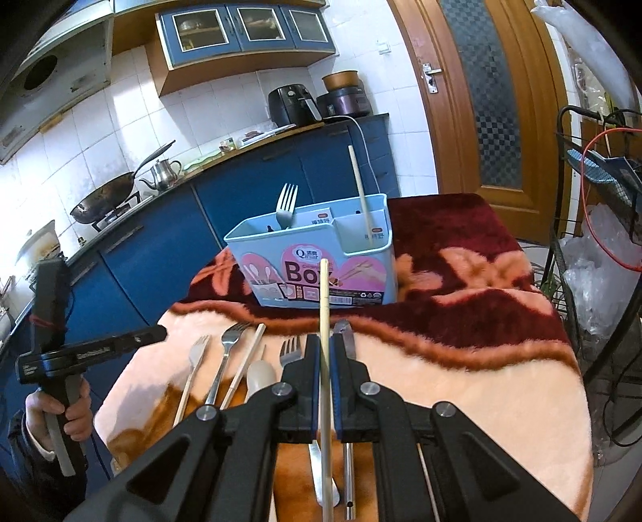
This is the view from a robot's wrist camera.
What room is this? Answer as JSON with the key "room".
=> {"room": "kitchen"}
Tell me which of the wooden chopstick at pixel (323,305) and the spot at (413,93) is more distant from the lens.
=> spot at (413,93)
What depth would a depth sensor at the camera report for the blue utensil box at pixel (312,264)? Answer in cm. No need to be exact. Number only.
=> 26
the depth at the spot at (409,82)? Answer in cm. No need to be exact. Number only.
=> 103
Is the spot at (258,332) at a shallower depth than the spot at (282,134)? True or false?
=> True
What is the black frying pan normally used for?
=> It is normally used for frying food on a stove.
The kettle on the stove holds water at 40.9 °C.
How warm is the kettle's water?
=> 40.9 °C
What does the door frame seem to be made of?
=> The door frame seems to be made of wood.
